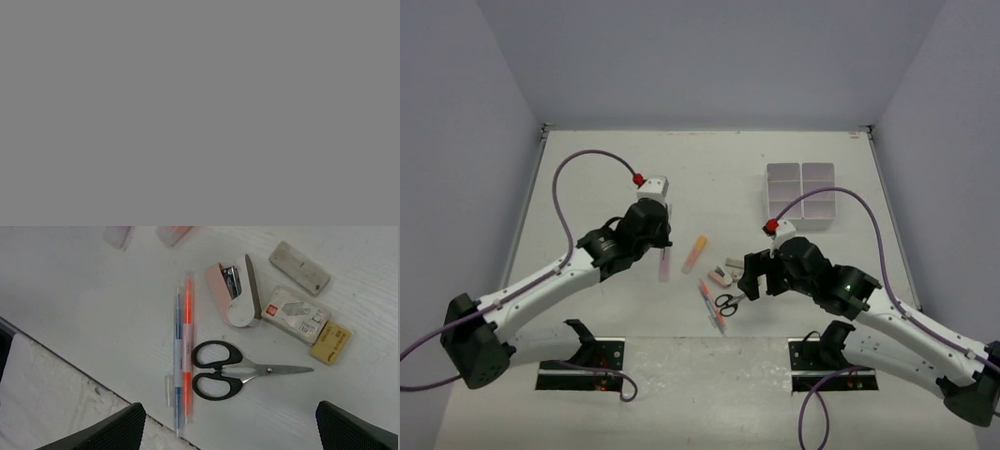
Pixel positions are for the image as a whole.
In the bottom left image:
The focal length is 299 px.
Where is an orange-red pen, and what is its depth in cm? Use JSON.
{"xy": [188, 324], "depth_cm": 29.6}
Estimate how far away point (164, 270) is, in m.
0.308
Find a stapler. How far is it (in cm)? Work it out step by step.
Position in the image: (234, 295)
Opposite edges: (228, 267), (245, 326)
Apparent size = sqrt((245 - 228)**2 + (326 - 267)**2) = 61 px
Real size ~ 5.6 cm
Depth = focal length * real size / apparent size = 299 * 5.6 / 61 = 27.4 cm
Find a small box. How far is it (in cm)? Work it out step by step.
Position in the image: (306, 324)
Opposite edges: (270, 300), (322, 329)
Apparent size = sqrt((322 - 270)**2 + (329 - 300)**2) = 60 px
Real size ~ 5.1 cm
Depth = focal length * real size / apparent size = 299 * 5.1 / 60 = 25.4 cm
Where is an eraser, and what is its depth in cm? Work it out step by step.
Position in the image: (299, 268)
Opposite edges: (275, 250), (324, 287)
Apparent size = sqrt((324 - 275)**2 + (287 - 250)**2) = 61 px
Real size ~ 5.4 cm
Depth = focal length * real size / apparent size = 299 * 5.4 / 61 = 26.5 cm
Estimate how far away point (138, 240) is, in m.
0.315
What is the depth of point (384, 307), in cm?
24.7
